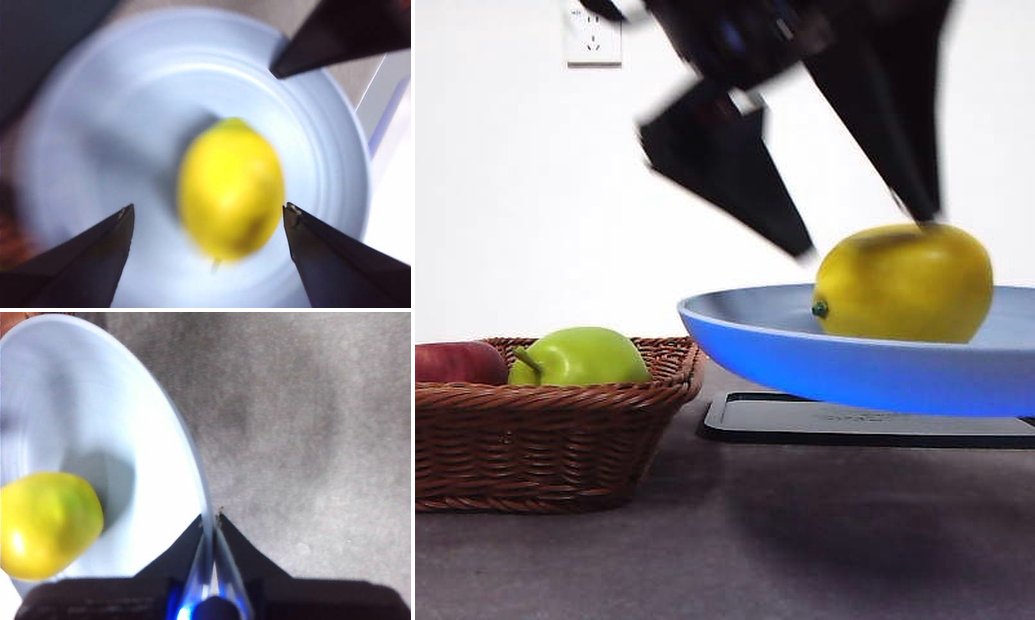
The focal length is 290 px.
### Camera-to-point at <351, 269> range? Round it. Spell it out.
eight centimetres

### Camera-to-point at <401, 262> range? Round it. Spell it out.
eight centimetres

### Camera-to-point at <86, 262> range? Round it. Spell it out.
nine centimetres

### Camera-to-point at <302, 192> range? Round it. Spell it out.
twenty-four centimetres

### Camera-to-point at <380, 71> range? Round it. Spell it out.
thirty-one centimetres

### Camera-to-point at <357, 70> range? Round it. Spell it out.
thirty centimetres

